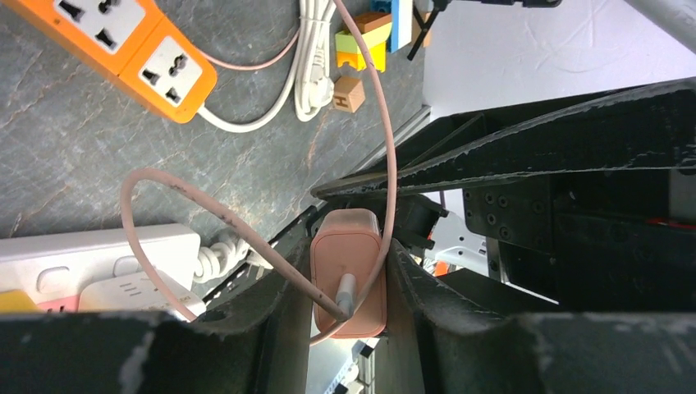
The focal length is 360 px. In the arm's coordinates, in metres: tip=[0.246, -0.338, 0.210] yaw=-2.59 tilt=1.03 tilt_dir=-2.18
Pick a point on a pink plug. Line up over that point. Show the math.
Pink plug: at (348, 276)
Going straight down, the gripper lands at: (108, 146)
Gap right in the image ≈ -0.020 m, ignoring height (the point only appears right of the landing spot because of the viewpoint)
Gap up in the image ≈ 0.003 m
Image right, in the arm's axes = (cos(yaw), sin(yaw)) = (cos(-2.59), sin(-2.59)) = (-0.852, -0.524)
Image up, in the arm's axes = (-sin(yaw), cos(yaw)) = (0.524, -0.852)
Move = gap right * image right + gap up * image up = -0.020 * (-0.852, -0.524) + 0.003 * (0.524, -0.852) = (0.019, 0.008) m
Goal = tip + move = (0.246, -0.338) + (0.019, 0.008) = (0.265, -0.330) m
Distance to move = sqrt(0.019^2 + 0.008^2) = 0.021 m
Lined up before moving (within 0.02 m)? 0.021 >= 0.02, so no
